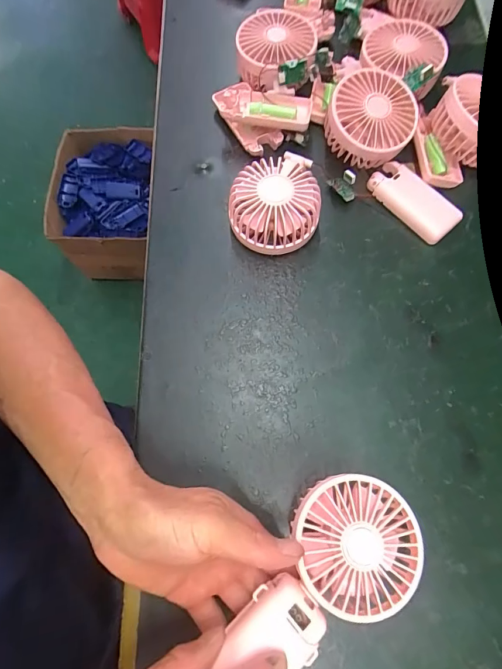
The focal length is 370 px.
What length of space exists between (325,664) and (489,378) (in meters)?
0.261

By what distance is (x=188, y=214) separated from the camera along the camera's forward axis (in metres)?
0.392

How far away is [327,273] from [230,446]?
0.609 feet

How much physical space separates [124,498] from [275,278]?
227mm

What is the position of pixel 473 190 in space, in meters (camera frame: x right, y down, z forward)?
(0.233, -0.151, 0.387)

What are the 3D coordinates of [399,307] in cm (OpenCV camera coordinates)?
(14.0, -2.6, 34.9)

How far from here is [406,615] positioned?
10.79 inches

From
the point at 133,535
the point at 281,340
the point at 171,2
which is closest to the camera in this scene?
the point at 133,535

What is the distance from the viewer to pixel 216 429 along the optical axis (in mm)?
316

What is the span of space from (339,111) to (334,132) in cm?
2.0

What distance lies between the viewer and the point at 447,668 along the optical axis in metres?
0.262

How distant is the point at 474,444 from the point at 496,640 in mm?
136

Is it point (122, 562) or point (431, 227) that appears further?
point (431, 227)

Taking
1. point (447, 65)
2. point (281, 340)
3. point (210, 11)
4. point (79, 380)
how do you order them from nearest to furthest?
point (79, 380) → point (281, 340) → point (447, 65) → point (210, 11)

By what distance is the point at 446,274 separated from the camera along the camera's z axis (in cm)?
35.8

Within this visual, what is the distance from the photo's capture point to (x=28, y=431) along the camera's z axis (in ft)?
0.931

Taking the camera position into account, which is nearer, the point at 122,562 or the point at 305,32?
the point at 122,562

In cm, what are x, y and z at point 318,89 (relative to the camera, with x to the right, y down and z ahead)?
(7.6, -27.6, 41.4)

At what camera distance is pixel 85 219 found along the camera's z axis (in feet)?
3.300

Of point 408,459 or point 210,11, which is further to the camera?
point 210,11

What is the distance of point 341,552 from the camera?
0.244m

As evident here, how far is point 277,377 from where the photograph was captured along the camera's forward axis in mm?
330

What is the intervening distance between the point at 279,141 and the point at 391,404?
0.298 m
